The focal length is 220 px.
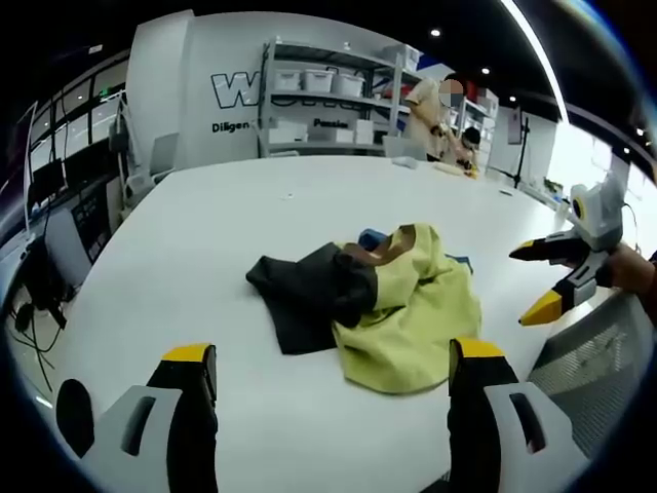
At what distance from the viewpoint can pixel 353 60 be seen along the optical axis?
74.75 inches

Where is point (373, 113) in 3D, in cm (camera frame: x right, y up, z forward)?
(58.1, 194.6, 273.5)

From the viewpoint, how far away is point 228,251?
0.319 metres

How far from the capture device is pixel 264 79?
6.154 feet

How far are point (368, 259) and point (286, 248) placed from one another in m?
0.143

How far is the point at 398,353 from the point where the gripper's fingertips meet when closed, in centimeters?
8.9

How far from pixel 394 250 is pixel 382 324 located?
0.333ft

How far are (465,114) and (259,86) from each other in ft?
11.395

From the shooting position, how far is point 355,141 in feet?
7.706

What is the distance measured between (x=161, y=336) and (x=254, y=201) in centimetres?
38.3

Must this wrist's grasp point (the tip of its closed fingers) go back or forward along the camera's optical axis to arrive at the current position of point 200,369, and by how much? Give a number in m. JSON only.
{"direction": "back", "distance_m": 0.054}

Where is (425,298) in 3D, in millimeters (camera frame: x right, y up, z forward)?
(118, -67, 258)

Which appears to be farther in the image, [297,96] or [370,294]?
[297,96]

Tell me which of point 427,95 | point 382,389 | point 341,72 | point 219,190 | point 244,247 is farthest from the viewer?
point 341,72

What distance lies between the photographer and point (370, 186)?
26.18 inches

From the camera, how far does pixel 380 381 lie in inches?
6.37

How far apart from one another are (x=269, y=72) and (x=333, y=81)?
724 millimetres

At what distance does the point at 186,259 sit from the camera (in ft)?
0.949

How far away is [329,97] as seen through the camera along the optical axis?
5.978ft

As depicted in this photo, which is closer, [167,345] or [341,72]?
[167,345]

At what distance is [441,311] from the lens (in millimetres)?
241

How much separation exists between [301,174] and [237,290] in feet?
1.905

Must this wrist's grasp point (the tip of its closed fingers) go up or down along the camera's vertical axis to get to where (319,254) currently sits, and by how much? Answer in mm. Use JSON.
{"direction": "up", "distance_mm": 41}

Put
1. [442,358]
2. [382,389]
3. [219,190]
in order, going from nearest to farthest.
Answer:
[382,389]
[442,358]
[219,190]

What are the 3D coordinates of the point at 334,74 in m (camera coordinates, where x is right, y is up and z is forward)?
(0.007, 1.832, 1.795)

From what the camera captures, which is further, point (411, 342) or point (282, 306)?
point (282, 306)

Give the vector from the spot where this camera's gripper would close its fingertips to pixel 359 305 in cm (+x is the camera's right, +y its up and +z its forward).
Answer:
(2.7, -0.4, 7.1)
